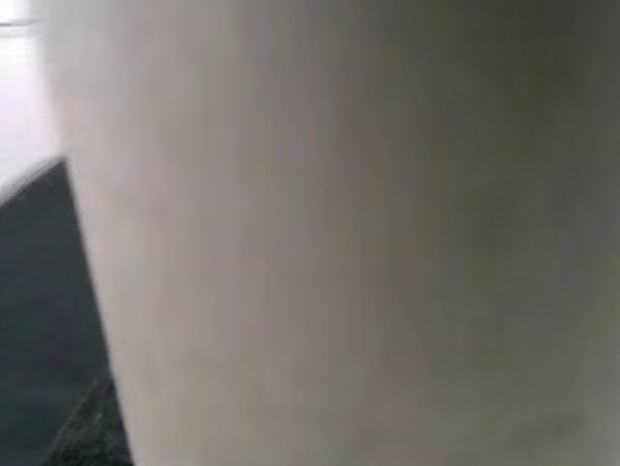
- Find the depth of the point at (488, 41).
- approximately 4.0 centimetres
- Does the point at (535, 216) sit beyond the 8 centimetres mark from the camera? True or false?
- false
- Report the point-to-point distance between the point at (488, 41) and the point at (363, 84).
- approximately 0.8 centimetres
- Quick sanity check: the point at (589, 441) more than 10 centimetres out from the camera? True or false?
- false
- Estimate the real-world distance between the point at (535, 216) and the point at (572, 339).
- approximately 1.2 centimetres
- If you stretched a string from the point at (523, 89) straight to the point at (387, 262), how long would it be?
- approximately 1.5 centimetres
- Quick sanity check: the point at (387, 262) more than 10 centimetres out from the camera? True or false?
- false
